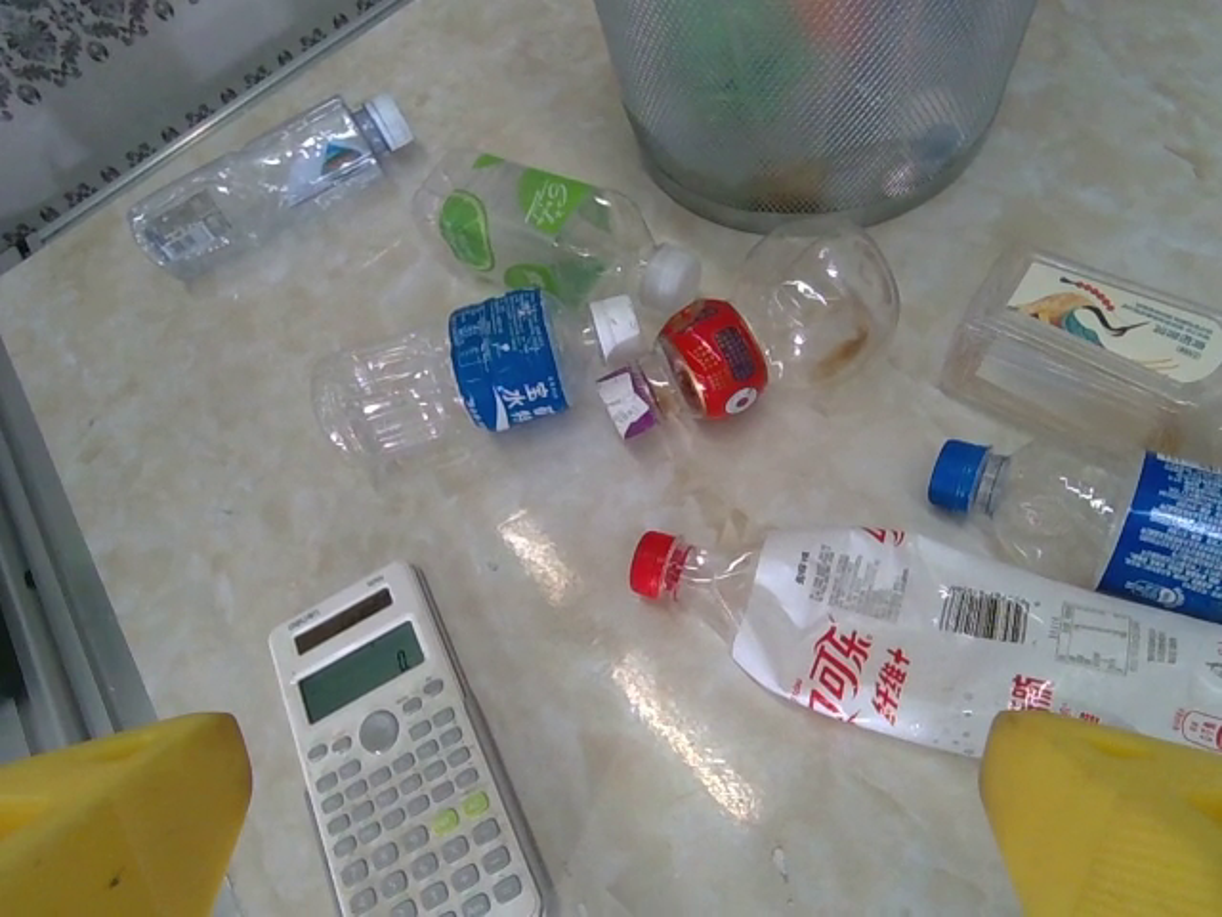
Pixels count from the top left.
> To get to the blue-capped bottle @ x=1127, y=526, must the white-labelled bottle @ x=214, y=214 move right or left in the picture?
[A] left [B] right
B
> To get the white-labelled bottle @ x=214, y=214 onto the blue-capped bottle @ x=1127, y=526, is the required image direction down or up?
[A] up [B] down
B
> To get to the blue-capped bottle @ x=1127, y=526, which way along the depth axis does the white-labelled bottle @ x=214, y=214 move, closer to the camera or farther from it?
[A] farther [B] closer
B
